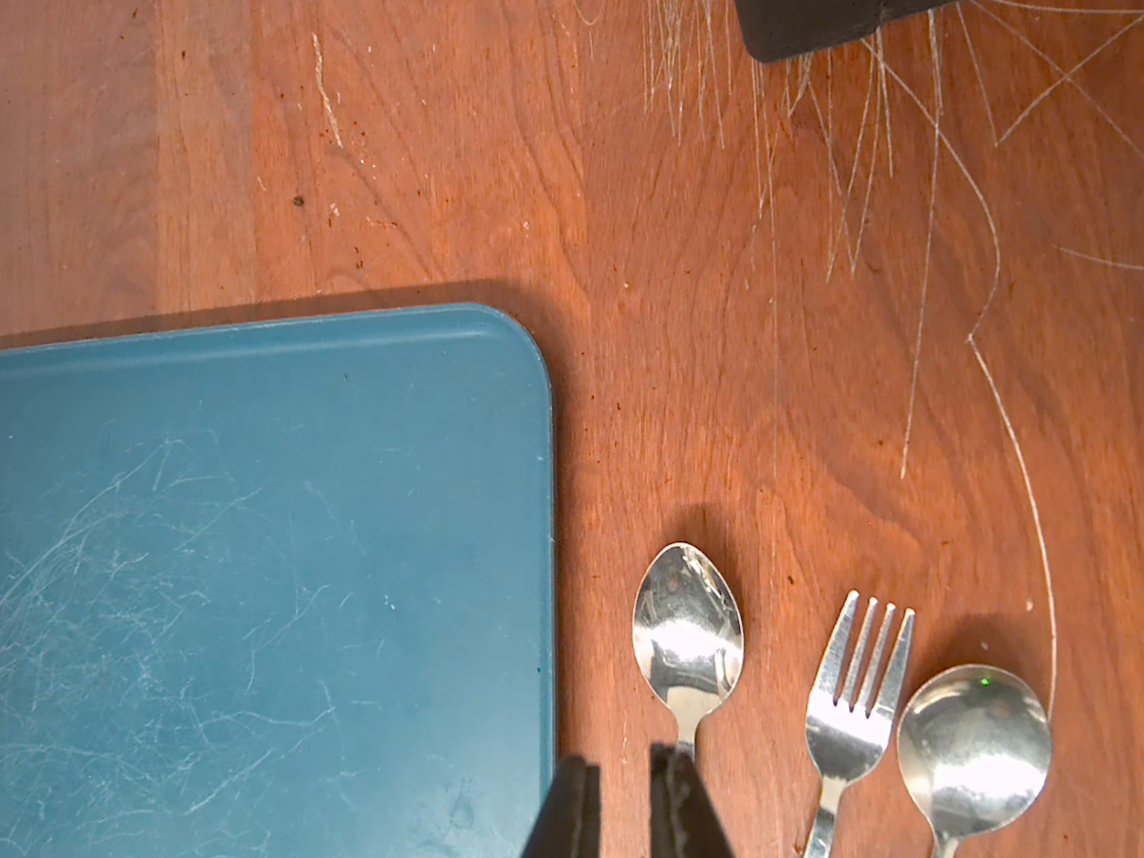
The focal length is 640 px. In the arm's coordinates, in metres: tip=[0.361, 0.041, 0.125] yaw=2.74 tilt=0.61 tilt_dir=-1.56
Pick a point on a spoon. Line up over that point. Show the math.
Spoon: at (689, 624)
Spot straight below the gripper: (730, 646)
Gap right in the image ~ -0.012 m
Gap up in the image ~ 0.006 m
Image right, in the arm's axes = (cos(yaw), sin(yaw)) = (cos(2.74), sin(2.74)) = (-0.920, 0.391)
Image up, in the arm's axes = (-sin(yaw), cos(yaw)) = (-0.391, -0.920)
Move = gap right * image right + gap up * image up = -0.012 * (-0.920, 0.391) + 0.006 * (-0.391, -0.920) = (0.009, -0.010) m
New position = tip + move = (0.361, 0.041) + (0.009, -0.010) = (0.370, 0.031) m
Length of the move = sqrt(0.009**2 + (-0.010)**2) = 0.013 m
Lined up before the move (within 0.02 m)? 0.013 < 0.02, so yes
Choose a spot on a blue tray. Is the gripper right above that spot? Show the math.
Blue tray: at (246, 513)
Spot straight below the gripper: (730, 646)
Gap right in the image ~ -0.197 m
Gap up in the image ~ 0.035 m
Image right, in the arm's axes = (cos(yaw), sin(yaw)) = (cos(2.74), sin(2.74)) = (-0.920, 0.391)
Image up, in the arm's axes = (-sin(yaw), cos(yaw)) = (-0.391, -0.920)
Move = gap right * image right + gap up * image up = -0.197 * (-0.920, 0.391) + 0.035 * (-0.391, -0.920) = (0.168, -0.109) m
New position = tip + move = (0.361, 0.041) + (0.168, -0.109) = (0.529, -0.068) m
Length of the move = sqrt(0.168**2 + (-0.109)**2) = 0.200 m
Lined up (within 0.02 m)? 0.200 >= 0.02, so no
